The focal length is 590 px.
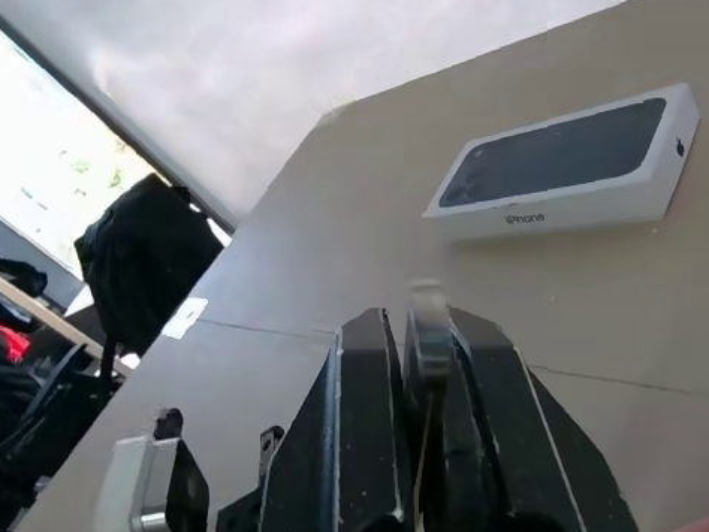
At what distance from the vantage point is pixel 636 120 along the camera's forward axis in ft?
1.22

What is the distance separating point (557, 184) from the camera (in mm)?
378

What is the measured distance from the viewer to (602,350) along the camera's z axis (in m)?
0.32

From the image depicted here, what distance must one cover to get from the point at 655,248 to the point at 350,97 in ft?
2.71

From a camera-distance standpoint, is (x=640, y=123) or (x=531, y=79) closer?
(x=640, y=123)

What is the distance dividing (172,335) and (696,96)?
2.005 ft

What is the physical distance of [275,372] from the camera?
51.6 cm

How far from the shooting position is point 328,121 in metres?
0.85

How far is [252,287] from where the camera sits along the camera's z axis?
67.7 cm

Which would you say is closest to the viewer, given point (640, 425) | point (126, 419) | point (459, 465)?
point (459, 465)

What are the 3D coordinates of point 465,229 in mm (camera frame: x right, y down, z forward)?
(83, -27, 439)

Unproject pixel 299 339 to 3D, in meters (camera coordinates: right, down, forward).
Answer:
(-0.049, 0.066, 0.525)

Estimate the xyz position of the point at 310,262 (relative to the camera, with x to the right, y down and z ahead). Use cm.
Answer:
(-4.6, -0.4, 61.3)

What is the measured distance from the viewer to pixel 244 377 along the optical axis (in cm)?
55.0

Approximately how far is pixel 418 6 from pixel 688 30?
48.4 cm

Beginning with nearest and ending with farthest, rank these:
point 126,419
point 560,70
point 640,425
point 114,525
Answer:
point 114,525
point 640,425
point 560,70
point 126,419

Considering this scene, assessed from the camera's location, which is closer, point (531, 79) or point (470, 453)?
point (470, 453)

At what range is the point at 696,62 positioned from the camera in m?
0.42

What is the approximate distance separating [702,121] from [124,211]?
3.580 ft

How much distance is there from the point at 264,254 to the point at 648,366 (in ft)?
1.64

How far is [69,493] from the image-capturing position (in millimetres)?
633

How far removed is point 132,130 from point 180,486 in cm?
144.0
